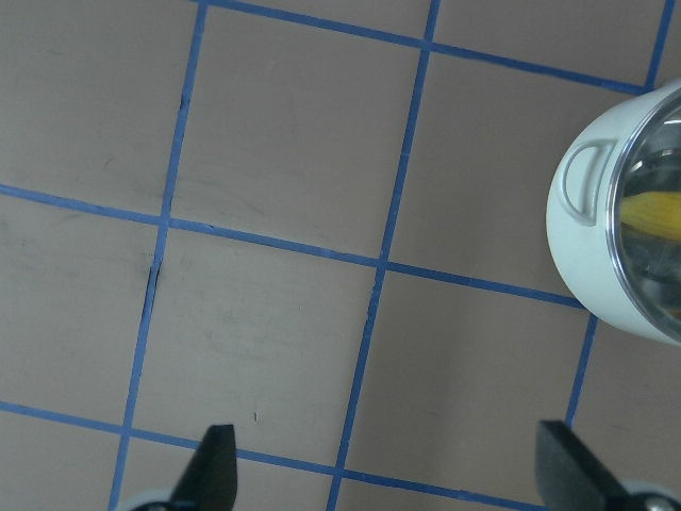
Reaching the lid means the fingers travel 28 cm to the right, 4 cm up and 32 cm forward.
